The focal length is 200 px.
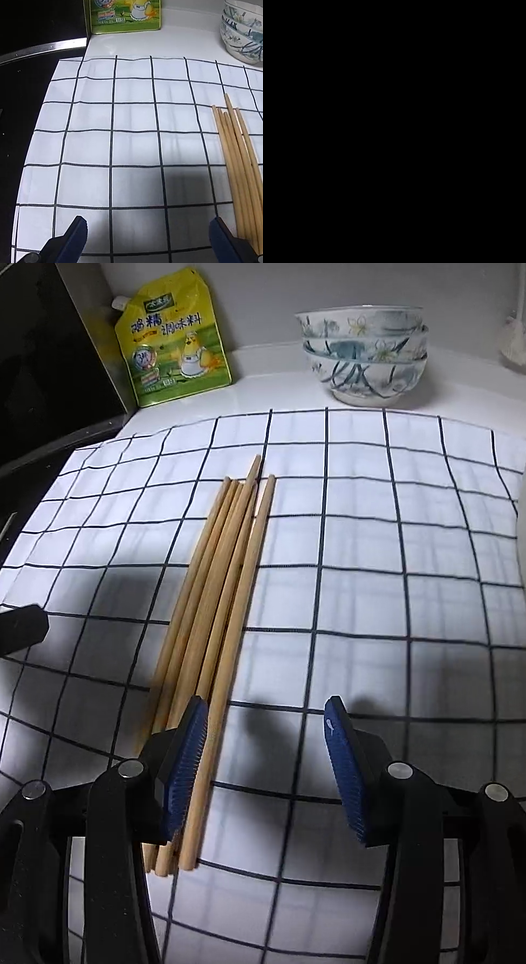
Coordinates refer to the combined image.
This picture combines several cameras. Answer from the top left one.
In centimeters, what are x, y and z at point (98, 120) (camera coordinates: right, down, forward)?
(-3.4, -1.2, 21.0)

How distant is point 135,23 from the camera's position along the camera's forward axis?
0.328m

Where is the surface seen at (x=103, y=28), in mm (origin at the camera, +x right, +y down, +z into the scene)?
(-53, -191, 331)

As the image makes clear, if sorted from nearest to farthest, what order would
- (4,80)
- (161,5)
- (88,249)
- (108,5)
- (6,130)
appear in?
(88,249)
(6,130)
(4,80)
(108,5)
(161,5)

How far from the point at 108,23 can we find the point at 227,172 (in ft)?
1.022

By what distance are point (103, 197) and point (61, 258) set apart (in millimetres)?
94

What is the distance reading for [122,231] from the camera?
14.8 cm

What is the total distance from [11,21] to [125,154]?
30.4 cm

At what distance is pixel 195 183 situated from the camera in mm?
173

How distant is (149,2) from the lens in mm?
305

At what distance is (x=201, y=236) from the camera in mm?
144

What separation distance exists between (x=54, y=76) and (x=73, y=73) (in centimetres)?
2.5

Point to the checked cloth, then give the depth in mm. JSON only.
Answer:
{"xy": [132, 144], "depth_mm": 195}

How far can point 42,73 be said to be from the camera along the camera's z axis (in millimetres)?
274

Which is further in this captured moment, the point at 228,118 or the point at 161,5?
the point at 161,5

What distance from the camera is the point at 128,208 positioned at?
6.26 inches

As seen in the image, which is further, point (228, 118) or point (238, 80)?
point (238, 80)

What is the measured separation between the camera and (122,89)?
0.236 m
